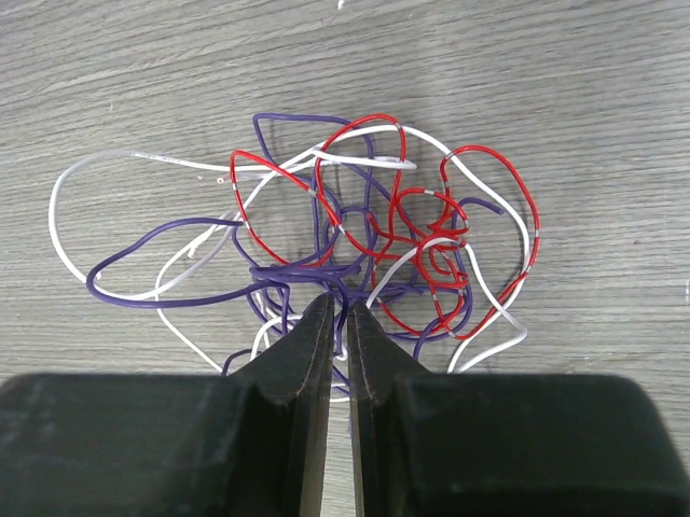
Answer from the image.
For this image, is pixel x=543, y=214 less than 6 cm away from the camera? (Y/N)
N

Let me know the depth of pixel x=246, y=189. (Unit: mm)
182 mm

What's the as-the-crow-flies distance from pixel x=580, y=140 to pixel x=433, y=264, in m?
0.067 m

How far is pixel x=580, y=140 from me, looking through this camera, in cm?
14.4 cm

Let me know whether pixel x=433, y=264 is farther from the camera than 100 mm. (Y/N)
Y

